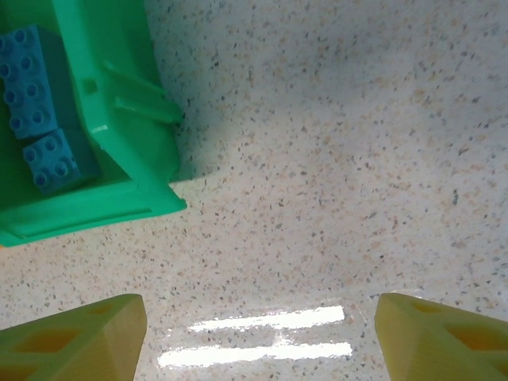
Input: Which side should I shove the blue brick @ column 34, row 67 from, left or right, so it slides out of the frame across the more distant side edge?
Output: Left
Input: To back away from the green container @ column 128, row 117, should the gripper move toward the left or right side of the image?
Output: Right
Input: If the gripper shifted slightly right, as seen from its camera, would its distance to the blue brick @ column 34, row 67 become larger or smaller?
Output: Larger
